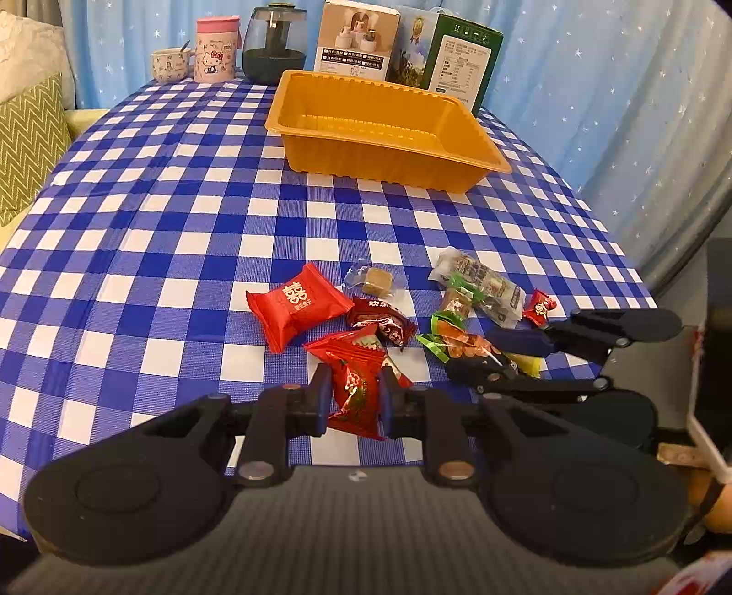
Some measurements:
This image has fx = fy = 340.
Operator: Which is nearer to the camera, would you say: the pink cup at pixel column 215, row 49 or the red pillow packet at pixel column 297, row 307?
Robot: The red pillow packet, by the look of it.
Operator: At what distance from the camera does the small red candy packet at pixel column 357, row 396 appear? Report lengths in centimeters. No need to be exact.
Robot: It's roughly 14 centimeters from the lens.
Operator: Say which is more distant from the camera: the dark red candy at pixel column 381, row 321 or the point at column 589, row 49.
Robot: I think the point at column 589, row 49.
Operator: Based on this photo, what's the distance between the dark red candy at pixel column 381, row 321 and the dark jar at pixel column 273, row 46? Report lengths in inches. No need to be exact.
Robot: About 23 inches, straight-line.
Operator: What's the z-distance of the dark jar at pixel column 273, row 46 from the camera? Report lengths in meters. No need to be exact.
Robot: Maybe 0.51 meters.
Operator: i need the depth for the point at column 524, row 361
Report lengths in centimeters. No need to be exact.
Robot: Estimated at 24 centimeters.
